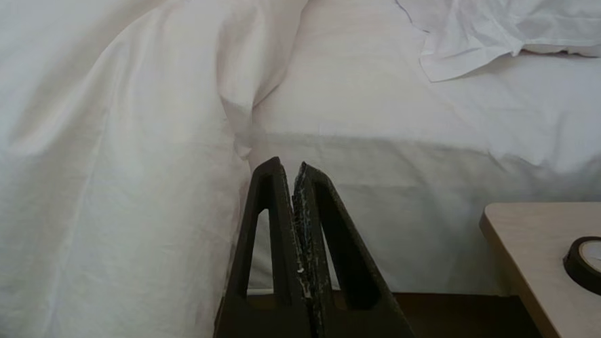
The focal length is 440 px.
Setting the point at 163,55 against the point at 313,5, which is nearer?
the point at 163,55

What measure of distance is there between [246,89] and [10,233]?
25.9cm

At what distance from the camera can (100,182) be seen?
1.282ft

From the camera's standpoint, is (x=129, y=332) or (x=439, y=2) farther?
(x=439, y=2)

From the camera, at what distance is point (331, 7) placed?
79.4 centimetres

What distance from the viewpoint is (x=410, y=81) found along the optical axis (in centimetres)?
55.7

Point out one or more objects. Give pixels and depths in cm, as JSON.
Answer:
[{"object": "light wooden bench", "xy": [579, 328], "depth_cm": 37.4}, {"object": "bare fitted sheet", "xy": [435, 132], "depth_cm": 50.6}]

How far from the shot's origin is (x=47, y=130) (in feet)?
1.264

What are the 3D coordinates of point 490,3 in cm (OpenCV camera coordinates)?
(23.2, -20.2, 56.9)

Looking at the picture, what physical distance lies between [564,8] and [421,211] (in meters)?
0.307

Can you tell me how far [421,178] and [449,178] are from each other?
3.1cm

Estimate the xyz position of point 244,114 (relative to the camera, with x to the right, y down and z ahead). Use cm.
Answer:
(-5.7, -5.4, 44.1)

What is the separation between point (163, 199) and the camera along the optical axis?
15.12 inches

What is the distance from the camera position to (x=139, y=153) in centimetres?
39.4

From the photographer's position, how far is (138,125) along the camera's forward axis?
406 millimetres

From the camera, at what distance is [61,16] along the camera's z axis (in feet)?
1.430

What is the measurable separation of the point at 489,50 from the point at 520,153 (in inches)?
5.16

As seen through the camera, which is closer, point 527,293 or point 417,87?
point 527,293
